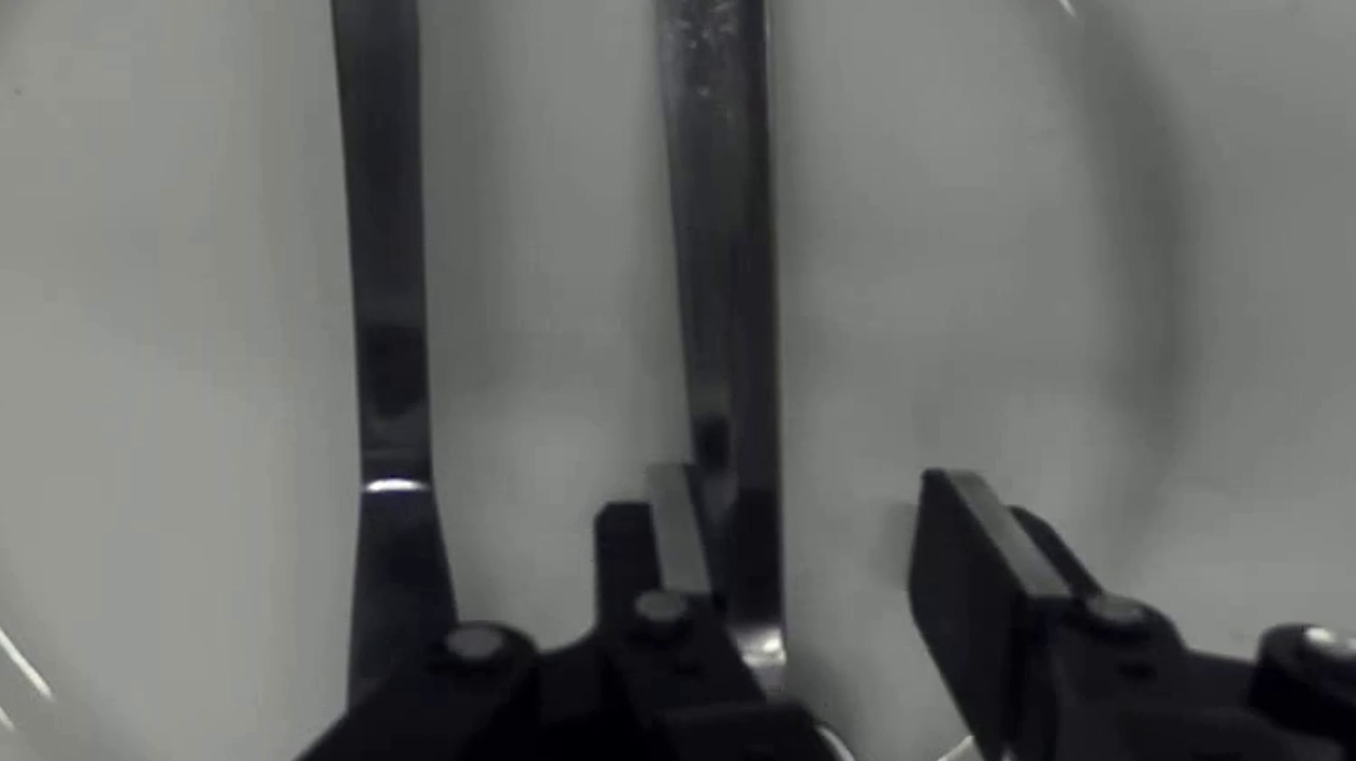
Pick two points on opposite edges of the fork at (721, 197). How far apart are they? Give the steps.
Real size ≈ 1.3 cm
Opposite edges: (671, 200), (772, 195)
Size in the image = √((772 - 671)² + (200 - 195)²) = 101 px
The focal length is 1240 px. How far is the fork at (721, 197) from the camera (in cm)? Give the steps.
Distance = focal length × real size / size in the image = 1240 × 1.3 / 101 = 16.0 cm
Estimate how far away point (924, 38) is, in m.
0.166
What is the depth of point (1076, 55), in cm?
16.5
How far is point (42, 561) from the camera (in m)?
0.173
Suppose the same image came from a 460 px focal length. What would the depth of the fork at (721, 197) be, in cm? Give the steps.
Distance = focal length × real size / size in the image = 460 × 1.3 / 101 = 5.9 cm
